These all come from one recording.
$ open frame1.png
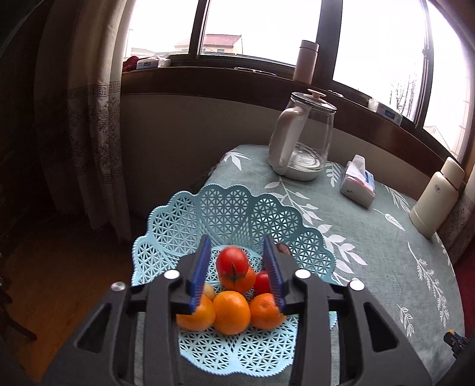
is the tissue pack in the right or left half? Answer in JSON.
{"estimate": "right"}
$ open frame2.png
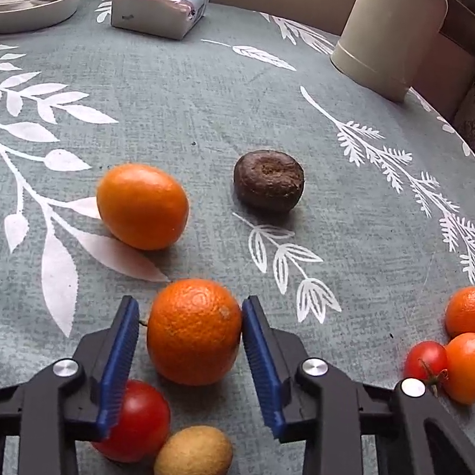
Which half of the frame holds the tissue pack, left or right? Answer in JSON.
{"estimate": "left"}
